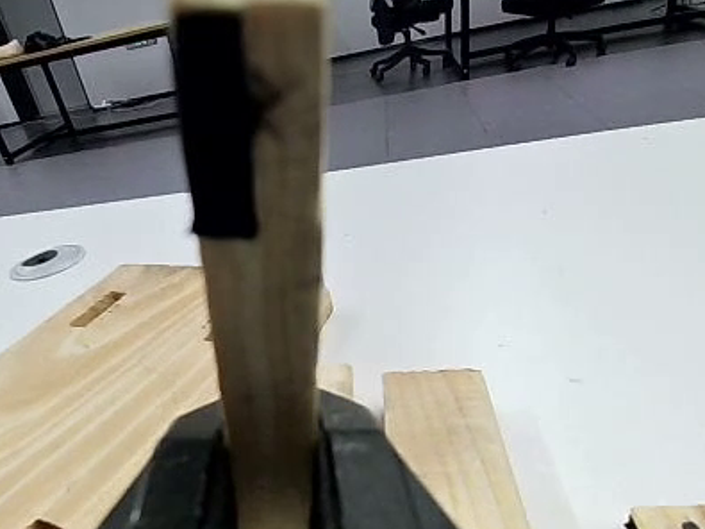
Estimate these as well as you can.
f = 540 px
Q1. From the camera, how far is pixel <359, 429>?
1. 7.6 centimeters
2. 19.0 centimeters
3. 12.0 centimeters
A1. 1.

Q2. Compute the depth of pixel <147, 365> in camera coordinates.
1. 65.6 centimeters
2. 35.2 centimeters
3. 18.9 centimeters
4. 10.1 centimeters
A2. 3.

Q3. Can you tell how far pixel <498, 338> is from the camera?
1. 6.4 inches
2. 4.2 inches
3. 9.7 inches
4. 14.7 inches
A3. 3.

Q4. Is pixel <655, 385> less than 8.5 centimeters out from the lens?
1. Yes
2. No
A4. 2.

